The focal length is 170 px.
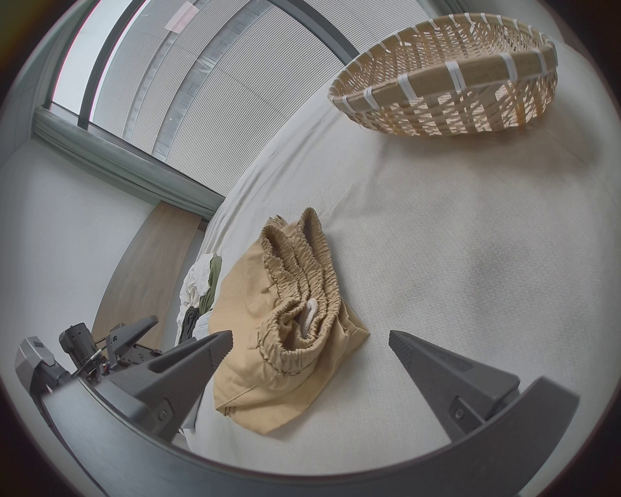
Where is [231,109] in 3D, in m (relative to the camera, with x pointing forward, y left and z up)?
(0.821, 0.506, 0.902)

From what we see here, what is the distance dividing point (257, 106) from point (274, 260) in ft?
3.91

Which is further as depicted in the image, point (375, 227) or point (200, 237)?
point (200, 237)

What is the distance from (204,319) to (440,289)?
19.09 inches

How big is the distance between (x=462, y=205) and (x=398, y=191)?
0.06 meters

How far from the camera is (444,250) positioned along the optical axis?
0.299 ft

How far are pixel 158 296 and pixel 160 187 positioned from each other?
2.635ft

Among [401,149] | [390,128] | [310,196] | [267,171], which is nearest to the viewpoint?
[390,128]

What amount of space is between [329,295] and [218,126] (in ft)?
4.28

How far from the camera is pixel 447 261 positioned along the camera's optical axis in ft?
0.29

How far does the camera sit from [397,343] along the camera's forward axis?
78 millimetres

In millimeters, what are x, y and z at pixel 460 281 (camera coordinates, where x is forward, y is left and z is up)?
(77, -90, -19)

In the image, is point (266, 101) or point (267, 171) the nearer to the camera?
point (267, 171)

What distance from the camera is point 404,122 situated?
102mm

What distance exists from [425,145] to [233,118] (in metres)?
1.23

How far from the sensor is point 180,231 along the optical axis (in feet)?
3.51

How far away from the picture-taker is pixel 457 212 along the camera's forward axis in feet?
0.30

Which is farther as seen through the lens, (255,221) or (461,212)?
(255,221)

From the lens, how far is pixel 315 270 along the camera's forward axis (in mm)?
137

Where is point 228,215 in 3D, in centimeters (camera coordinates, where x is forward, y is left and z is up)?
(72.0, 37.6, 15.9)

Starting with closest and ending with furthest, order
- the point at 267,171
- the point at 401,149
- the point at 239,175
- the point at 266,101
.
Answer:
the point at 401,149 < the point at 267,171 < the point at 266,101 < the point at 239,175

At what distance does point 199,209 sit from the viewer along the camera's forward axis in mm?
1197

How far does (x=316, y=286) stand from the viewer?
5.10 inches
